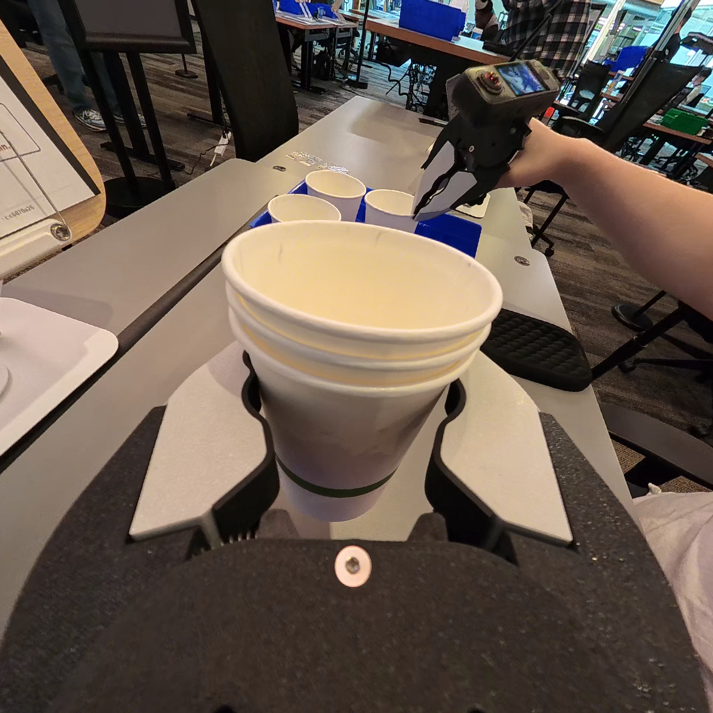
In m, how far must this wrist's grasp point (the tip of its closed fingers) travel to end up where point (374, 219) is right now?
0.33

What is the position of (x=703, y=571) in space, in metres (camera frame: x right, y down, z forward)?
(0.347, 0.215, 0.299)

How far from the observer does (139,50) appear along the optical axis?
598 millimetres

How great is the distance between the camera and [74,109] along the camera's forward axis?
2264 mm

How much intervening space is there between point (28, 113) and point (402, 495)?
0.42 metres

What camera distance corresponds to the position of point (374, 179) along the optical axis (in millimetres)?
861

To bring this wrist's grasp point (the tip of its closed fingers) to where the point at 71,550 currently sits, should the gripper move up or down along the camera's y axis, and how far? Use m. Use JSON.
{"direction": "down", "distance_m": 0.043}

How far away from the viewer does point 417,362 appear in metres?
0.07

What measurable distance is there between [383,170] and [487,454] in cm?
103.8

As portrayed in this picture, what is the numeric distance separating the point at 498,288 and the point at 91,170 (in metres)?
0.34

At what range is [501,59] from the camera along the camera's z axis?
136.5 centimetres

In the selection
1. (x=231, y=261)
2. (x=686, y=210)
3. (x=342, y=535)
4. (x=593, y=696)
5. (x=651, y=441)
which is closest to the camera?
(x=593, y=696)

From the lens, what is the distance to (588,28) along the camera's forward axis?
57.37 inches

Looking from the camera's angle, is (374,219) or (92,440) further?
(374,219)

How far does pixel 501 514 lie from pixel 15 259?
0.30 meters

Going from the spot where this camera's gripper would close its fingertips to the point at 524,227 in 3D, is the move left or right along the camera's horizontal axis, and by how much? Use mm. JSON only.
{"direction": "right", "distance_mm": 479}

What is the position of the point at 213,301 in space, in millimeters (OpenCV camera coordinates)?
(-191, -73, 398)

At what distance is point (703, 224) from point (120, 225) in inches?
29.69

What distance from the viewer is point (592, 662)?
40mm

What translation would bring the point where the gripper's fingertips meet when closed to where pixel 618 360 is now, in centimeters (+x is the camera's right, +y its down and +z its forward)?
(69.3, 1.9, 64.6)

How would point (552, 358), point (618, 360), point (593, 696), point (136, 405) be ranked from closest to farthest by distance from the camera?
point (593, 696), point (136, 405), point (552, 358), point (618, 360)

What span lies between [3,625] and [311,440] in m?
0.26

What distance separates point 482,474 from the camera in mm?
69

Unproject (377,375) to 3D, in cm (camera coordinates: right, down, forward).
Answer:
(0.5, 0.5, 7.5)

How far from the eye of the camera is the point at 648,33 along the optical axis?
4.24 m

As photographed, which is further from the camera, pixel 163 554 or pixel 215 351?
pixel 215 351

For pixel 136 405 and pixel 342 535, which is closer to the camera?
pixel 342 535
